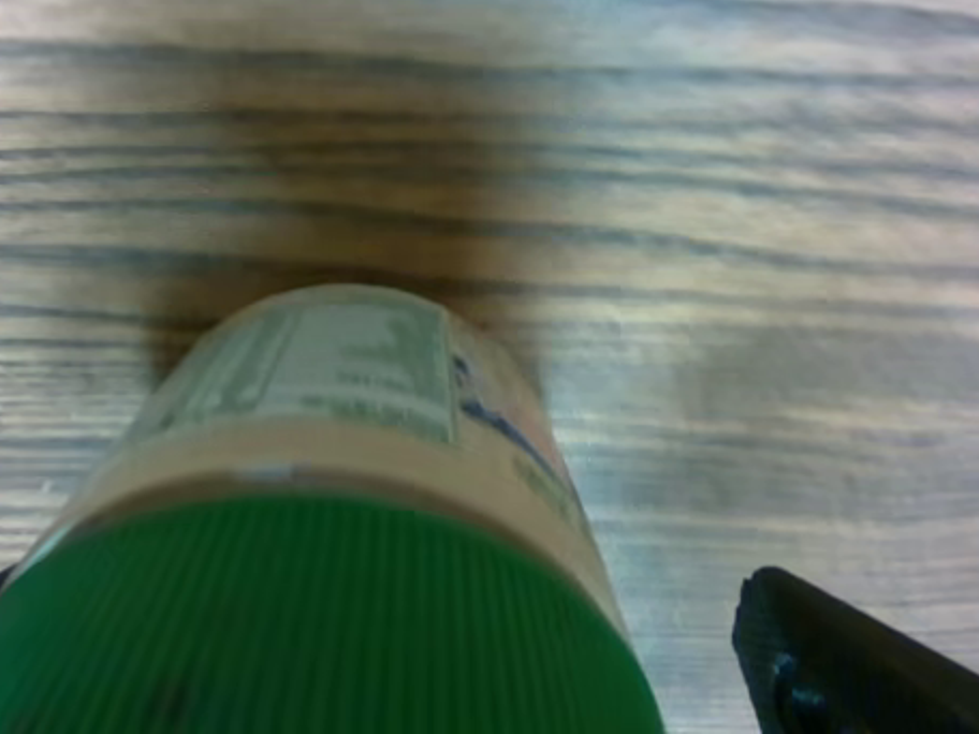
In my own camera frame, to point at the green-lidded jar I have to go up.
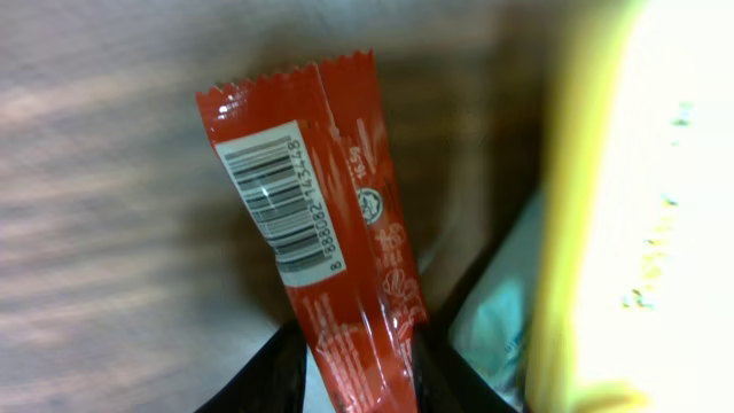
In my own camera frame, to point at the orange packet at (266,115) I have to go up.
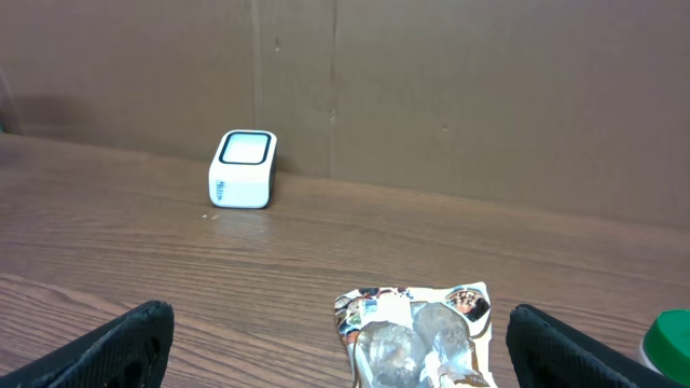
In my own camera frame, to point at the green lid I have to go down.
